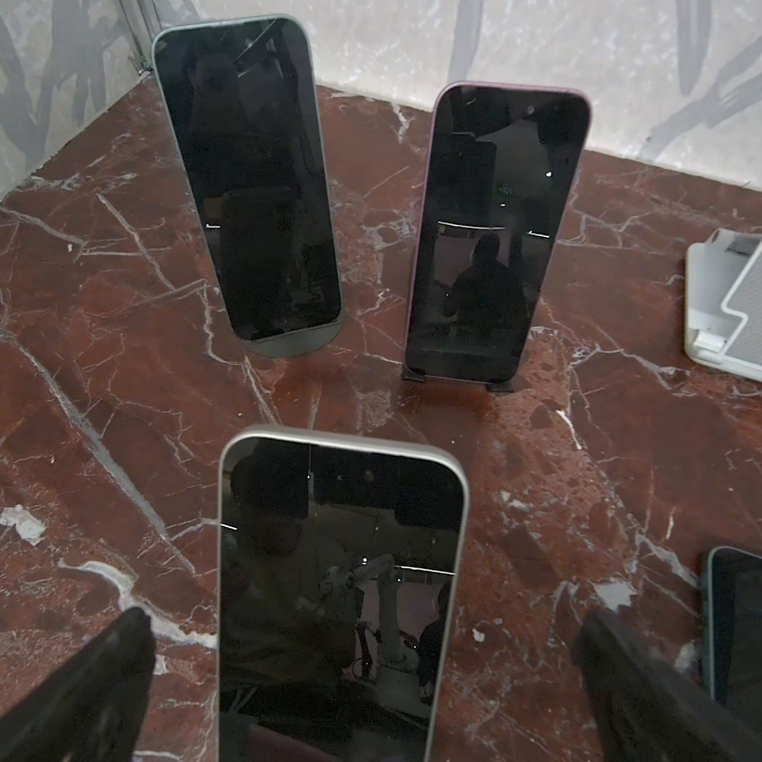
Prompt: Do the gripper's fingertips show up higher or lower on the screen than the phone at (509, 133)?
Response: Lower.

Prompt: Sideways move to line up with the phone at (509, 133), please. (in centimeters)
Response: 7.2 cm to the right.

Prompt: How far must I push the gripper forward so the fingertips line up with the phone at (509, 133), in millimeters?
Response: 165 mm.

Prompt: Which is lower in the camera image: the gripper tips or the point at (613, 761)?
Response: The point at (613, 761).

